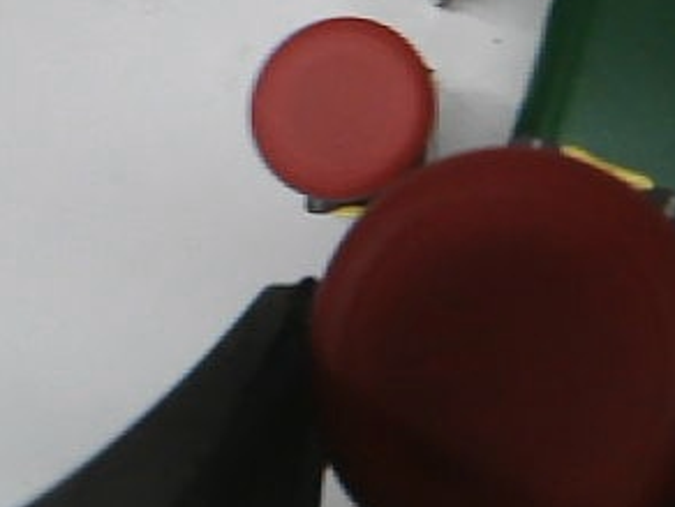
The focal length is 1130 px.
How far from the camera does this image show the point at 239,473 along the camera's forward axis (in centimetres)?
9.5

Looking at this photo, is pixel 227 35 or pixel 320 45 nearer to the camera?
pixel 320 45

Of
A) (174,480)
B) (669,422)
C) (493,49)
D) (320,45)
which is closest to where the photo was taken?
(174,480)

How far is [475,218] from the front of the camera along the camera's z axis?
11.1 centimetres

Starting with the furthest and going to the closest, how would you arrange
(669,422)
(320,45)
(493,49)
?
(493,49), (320,45), (669,422)

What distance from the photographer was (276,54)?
235 mm

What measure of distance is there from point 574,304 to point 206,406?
1.39 inches

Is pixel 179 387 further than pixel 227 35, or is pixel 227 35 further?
pixel 227 35

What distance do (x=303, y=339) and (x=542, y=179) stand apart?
0.099 ft

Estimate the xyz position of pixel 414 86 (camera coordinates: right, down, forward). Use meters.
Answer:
(0.015, -0.034, 0.229)

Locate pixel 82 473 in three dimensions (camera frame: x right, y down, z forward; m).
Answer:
(-0.018, 0.015, 0.088)

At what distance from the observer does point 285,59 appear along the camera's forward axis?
0.23 meters

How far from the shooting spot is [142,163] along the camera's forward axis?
314 mm

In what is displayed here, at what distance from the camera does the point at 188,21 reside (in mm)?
313

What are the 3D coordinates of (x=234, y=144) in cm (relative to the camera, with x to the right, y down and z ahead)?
(-2.8, -2.9, 31.0)

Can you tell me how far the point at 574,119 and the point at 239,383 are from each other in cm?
14.5

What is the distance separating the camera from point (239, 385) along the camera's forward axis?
0.10 meters

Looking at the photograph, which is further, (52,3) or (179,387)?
(52,3)

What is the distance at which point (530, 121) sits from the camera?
0.772 feet

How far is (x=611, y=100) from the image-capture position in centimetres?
22.9

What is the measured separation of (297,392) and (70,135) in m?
0.21

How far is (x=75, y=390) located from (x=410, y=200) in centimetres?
21.8
